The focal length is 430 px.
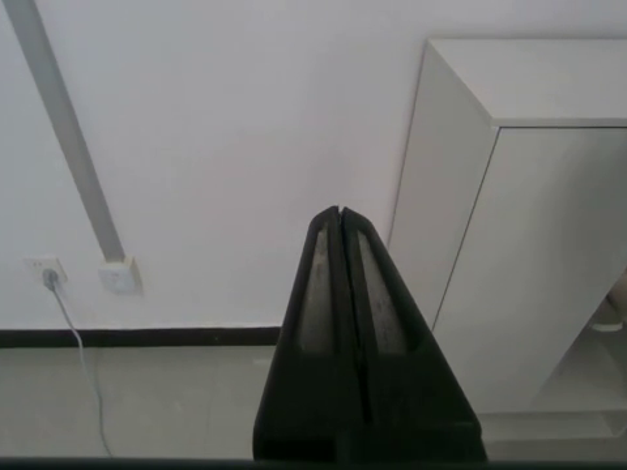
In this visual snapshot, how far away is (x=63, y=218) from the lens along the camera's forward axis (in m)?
0.747

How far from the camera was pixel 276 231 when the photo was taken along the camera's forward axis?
0.792 m

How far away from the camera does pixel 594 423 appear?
3.004 feet

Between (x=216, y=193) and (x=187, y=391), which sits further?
(x=187, y=391)

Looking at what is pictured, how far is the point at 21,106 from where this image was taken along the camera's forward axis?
619 millimetres

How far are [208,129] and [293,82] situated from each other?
0.151 m

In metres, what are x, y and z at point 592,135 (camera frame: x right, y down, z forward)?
(0.264, -0.095, 0.406)

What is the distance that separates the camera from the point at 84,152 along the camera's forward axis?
66.5 cm

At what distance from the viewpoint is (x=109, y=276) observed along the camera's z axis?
0.807 meters

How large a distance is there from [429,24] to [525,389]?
2.034 feet

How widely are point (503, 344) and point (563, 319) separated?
89mm

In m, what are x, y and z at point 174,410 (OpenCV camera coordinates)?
(-0.297, 0.373, 0.887)

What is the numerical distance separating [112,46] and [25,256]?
0.463 m

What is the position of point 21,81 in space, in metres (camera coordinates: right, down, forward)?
(-0.419, -0.220, 0.596)

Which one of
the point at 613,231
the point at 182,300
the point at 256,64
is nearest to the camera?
the point at 613,231

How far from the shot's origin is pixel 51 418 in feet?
2.832

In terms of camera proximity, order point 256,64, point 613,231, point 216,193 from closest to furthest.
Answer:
point 613,231, point 256,64, point 216,193

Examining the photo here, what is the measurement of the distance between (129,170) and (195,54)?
0.226 meters

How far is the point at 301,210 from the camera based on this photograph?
0.766 m

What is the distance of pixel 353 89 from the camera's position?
0.639 m

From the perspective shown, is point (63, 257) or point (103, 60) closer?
point (103, 60)

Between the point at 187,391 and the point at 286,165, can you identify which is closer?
the point at 286,165

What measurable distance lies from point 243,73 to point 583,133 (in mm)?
436
